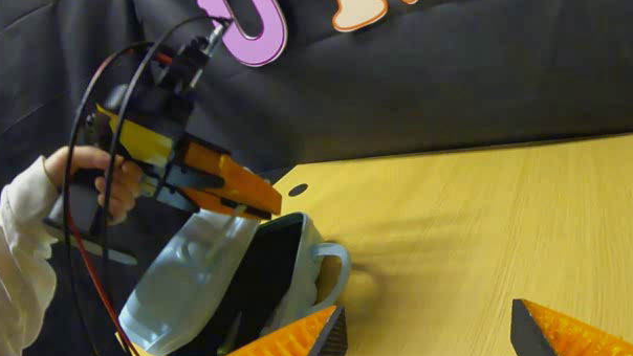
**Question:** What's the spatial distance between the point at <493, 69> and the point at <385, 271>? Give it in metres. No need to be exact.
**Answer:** About 0.44m, straight-line.

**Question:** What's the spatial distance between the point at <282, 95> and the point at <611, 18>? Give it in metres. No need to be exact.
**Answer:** About 0.74m, straight-line.

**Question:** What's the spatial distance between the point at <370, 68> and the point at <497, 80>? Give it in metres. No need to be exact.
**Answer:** About 0.26m, straight-line.

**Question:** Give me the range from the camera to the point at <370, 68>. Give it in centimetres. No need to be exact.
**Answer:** Around 65cm.

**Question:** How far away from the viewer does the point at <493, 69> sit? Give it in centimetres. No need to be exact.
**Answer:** I'd say 51cm.

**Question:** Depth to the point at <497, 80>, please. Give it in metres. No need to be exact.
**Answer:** 0.52m, roughly.

